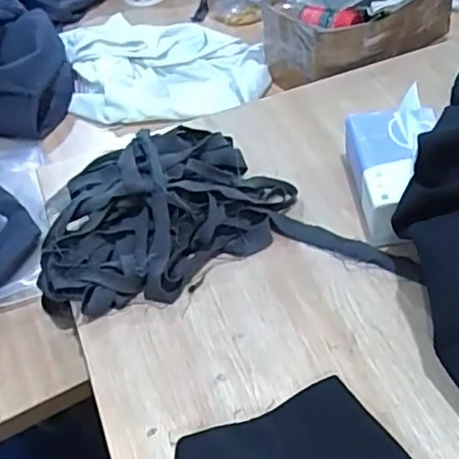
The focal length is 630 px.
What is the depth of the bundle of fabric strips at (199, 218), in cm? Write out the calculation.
Edges: (42, 304), (418, 265)
Physical size ≈ 32.8 cm
Size in pixels = √((418 − 42)² + (304 − 265)²) = 378 px
Distance = focal length × physical size ÷ size in pixels = 630 × 32.8 ÷ 378 = 54.7 cm
